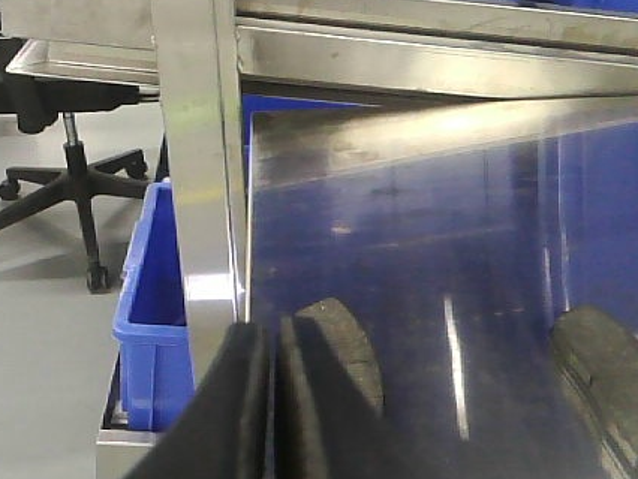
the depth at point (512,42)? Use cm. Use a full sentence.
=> Along the camera's viewing axis, point (512,42) is 65.4 cm out.
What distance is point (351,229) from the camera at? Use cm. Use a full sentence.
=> Point (351,229) has a depth from the camera of 45.8 cm.
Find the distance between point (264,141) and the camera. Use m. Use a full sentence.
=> The camera is separated from point (264,141) by 0.569 m.
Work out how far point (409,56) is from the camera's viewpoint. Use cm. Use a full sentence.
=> Point (409,56) has a depth from the camera of 60.9 cm.
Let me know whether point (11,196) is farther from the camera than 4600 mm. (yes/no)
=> no
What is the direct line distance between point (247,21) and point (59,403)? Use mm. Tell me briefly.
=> Straight-line distance, point (247,21) to point (59,403): 1094 mm.
